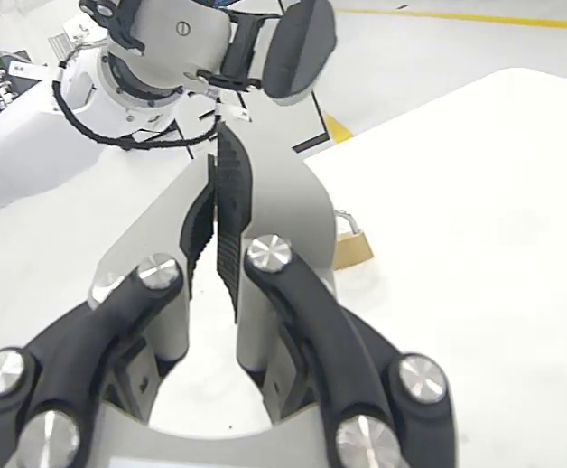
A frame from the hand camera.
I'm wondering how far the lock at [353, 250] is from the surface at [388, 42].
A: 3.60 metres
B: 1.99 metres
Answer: A
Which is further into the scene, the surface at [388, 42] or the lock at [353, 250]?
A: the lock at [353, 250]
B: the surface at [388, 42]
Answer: B
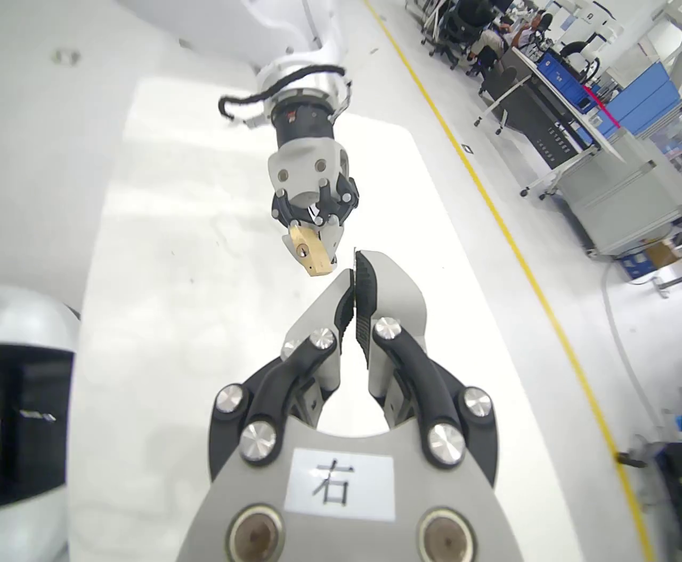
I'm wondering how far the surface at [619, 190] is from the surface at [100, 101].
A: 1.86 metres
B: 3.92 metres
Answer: B
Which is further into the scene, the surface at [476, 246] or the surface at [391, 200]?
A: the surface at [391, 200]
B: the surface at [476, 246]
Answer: B
